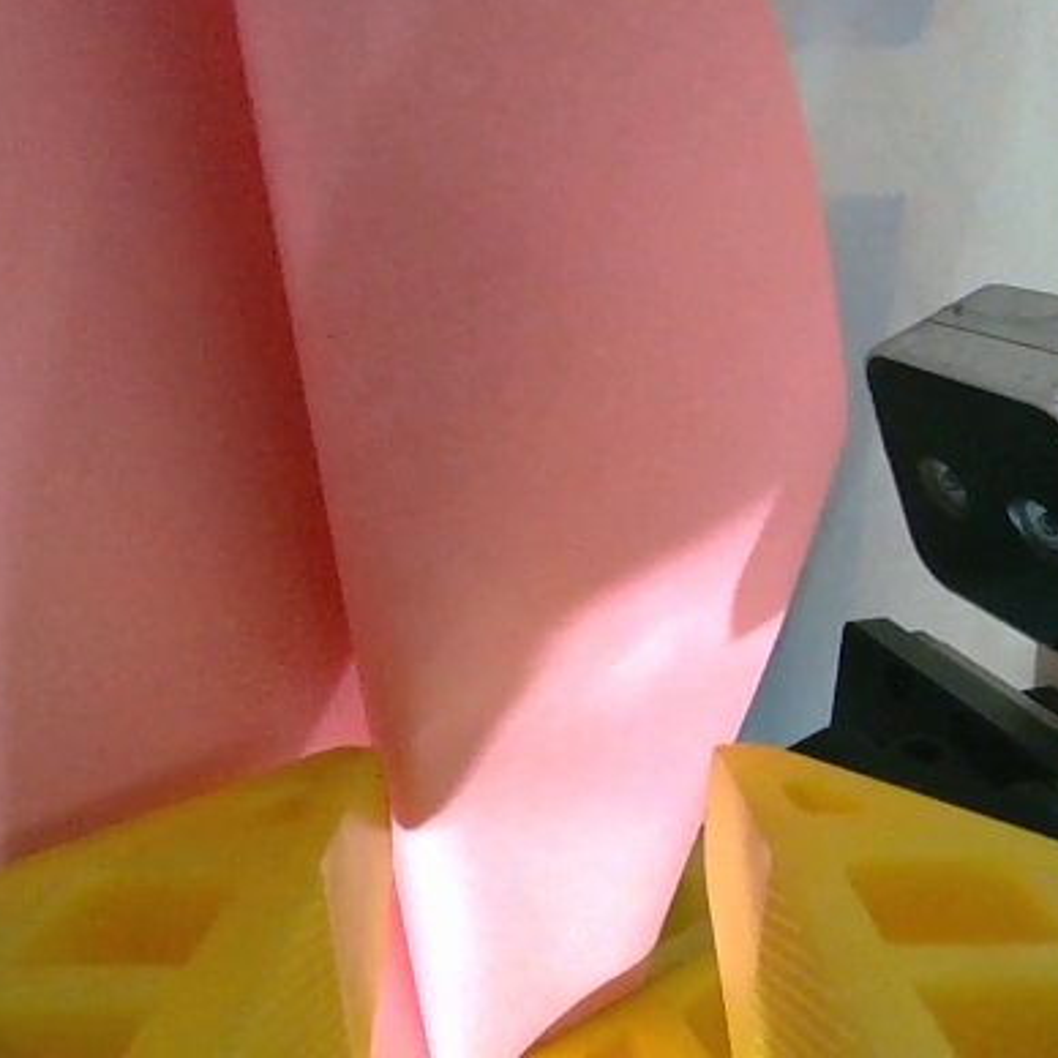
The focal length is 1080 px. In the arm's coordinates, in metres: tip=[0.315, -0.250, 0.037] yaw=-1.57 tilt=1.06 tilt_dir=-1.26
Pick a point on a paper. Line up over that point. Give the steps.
Paper: pixel (524, 295)
Where the gripper would land: (453, 773)
Error right in the picture ≈ 0.004 m
Error up in the picture ≈ 0.044 m
Picture right, in the arm's axes = (cos(yaw), sin(yaw)) = (cos(-1.57), sin(-1.57)) = (0.001, -1.000)
Picture up, in the arm's axes = (-sin(yaw), cos(yaw)) = (1.000, 0.001)
Move = error right * picture right + error up * picture up = 0.004 * (0.001, -1.000) + 0.044 * (1.000, 0.001) = (0.044, -0.004) m
Goal = tip + move = (0.315, -0.250) + (0.044, -0.004) = (0.359, -0.254) m
Length of the move = sqrt(0.044^2 + (-0.004)^2) = 0.044 m
Lined up to begin with (within 0.02 m)? 0.044 >= 0.02, so no
